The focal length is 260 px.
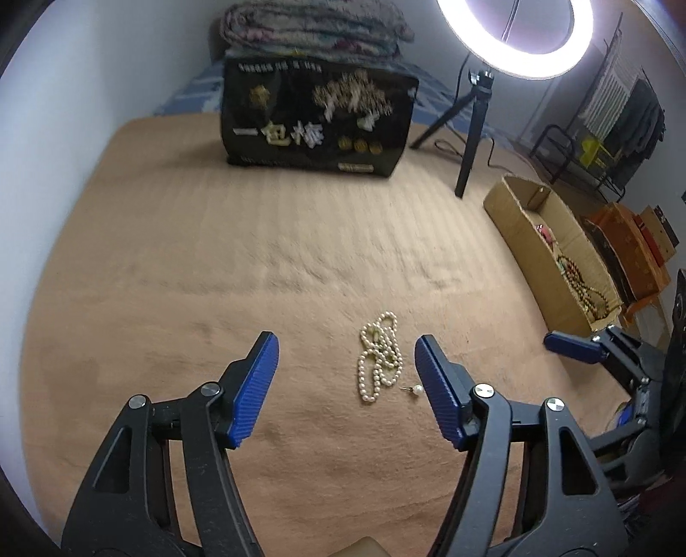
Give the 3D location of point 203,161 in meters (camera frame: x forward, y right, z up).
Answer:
(0.304, -0.192, 0.150)

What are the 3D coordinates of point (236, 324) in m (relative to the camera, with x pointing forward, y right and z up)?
(0.201, -0.088, -0.045)

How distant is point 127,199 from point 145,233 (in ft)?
0.259

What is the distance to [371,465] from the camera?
16.0cm

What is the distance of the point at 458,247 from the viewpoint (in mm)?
300

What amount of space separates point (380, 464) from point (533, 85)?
2.313 metres

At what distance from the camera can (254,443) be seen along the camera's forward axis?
6.05 inches

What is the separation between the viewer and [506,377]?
0.215 meters

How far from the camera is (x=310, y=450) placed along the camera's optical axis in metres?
0.159

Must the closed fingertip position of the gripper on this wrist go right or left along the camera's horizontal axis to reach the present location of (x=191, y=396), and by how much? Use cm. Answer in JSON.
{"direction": "left", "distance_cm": 4.9}

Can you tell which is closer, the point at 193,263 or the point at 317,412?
the point at 317,412

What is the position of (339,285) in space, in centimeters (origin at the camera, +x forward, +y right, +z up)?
(24.1, -0.4, -1.4)

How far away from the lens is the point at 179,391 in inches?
6.28

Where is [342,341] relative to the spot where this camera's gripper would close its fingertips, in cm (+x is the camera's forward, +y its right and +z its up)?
(8.2, -0.1, -2.4)

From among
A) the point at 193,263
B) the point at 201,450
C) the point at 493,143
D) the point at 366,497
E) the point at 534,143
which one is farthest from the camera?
the point at 534,143

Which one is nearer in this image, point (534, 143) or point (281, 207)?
point (281, 207)

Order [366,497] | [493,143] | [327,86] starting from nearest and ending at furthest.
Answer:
[366,497]
[327,86]
[493,143]

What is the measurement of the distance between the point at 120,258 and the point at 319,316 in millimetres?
219

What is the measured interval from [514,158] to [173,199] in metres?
0.754

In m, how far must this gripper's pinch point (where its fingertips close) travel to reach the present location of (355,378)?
0.084

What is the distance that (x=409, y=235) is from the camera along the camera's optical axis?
294 millimetres

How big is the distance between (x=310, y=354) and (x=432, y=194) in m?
0.278

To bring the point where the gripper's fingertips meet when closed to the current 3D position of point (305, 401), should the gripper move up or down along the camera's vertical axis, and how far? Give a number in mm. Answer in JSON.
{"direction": "down", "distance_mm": 64}

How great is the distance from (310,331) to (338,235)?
10.9 cm

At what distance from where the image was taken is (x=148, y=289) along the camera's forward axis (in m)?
0.195

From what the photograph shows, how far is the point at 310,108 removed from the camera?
0.880ft
